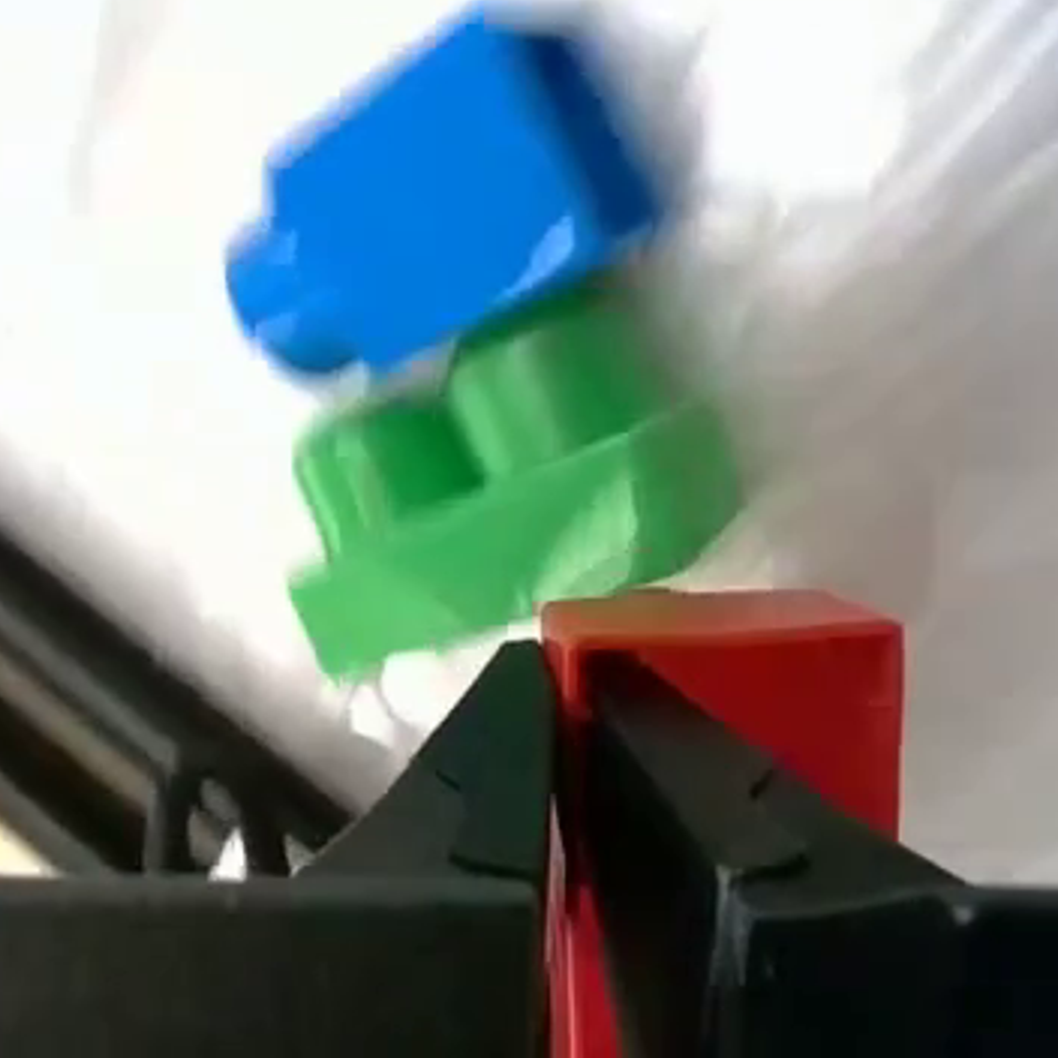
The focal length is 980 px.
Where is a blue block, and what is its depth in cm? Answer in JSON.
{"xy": [437, 184], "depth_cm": 11.7}
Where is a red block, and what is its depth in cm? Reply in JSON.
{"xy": [569, 674], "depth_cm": 9.3}
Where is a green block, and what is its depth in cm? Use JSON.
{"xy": [497, 518], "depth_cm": 13.1}
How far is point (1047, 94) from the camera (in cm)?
11.3
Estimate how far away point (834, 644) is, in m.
0.093
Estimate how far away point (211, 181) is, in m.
0.168
